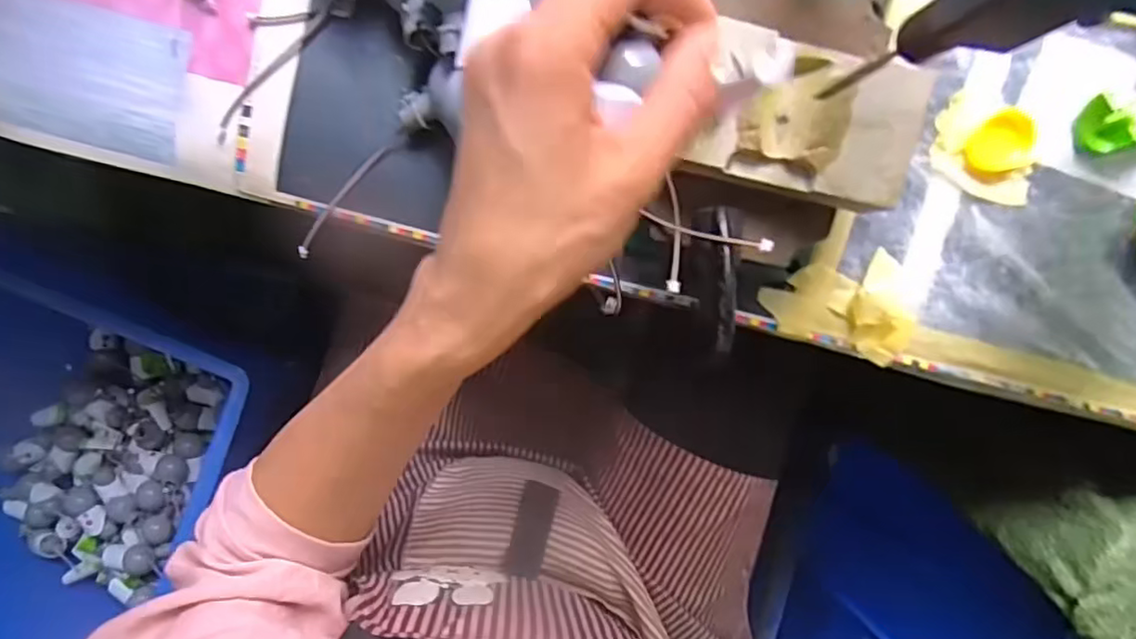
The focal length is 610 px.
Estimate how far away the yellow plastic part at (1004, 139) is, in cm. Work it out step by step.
Opposite edges: (963, 144), (1037, 144)
Real span: about 3.8 cm
Span in the image = 1037 - 963 = 74 px
Depth = focal length * real span / span in the image = 610 * 3.8 / 74 = 31.3 cm
